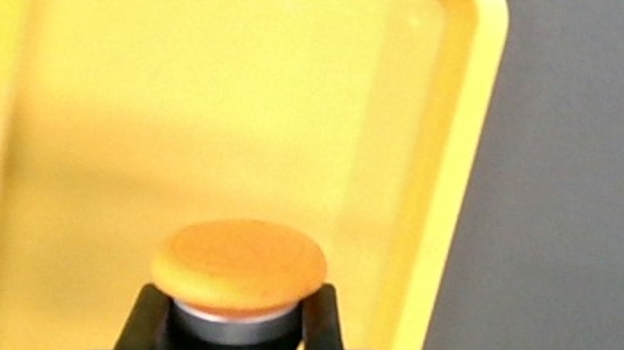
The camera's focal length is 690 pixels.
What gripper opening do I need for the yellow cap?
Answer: ~3.7 centimeters.
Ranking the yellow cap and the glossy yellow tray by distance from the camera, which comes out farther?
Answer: The glossy yellow tray.
